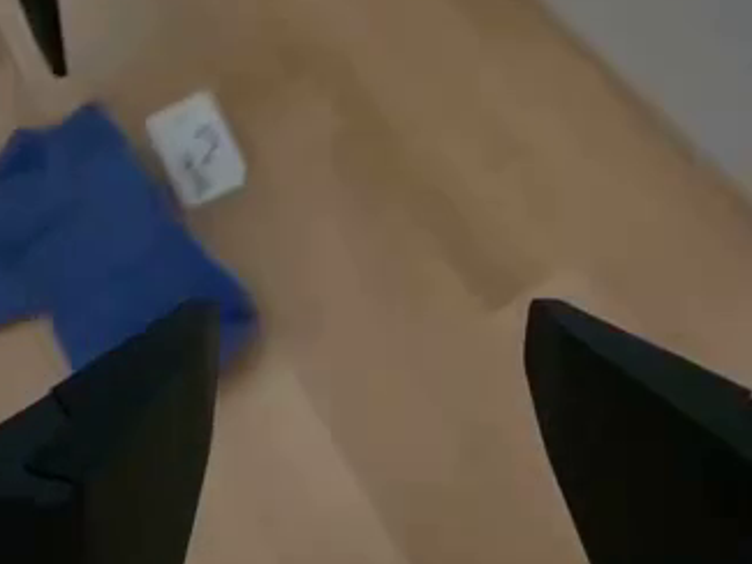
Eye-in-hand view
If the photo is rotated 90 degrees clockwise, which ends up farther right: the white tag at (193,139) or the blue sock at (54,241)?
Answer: the white tag
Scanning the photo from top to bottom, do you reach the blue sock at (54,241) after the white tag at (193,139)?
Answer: yes
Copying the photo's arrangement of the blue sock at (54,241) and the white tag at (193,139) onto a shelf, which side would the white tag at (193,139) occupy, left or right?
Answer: right
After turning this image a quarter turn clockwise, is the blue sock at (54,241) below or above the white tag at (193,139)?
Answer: above
